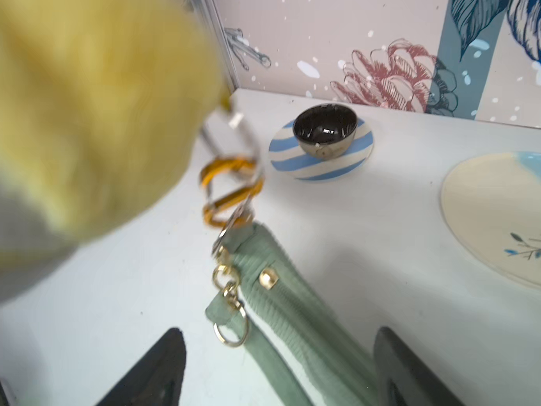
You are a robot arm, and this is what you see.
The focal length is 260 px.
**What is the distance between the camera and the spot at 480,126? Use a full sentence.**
The distance between the lens and the spot at 480,126 is 44.7 centimetres.

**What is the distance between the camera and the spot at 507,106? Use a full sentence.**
The distance between the lens and the spot at 507,106 is 45.1 centimetres.

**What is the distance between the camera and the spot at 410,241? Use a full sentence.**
The distance between the lens and the spot at 410,241 is 35.1 centimetres.

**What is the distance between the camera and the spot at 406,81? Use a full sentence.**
The distance between the lens and the spot at 406,81 is 52.6 centimetres.

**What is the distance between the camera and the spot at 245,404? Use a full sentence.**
The distance between the lens and the spot at 245,404 is 28.6 centimetres.

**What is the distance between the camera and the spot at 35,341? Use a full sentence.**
The distance between the lens and the spot at 35,341 is 40.2 centimetres.

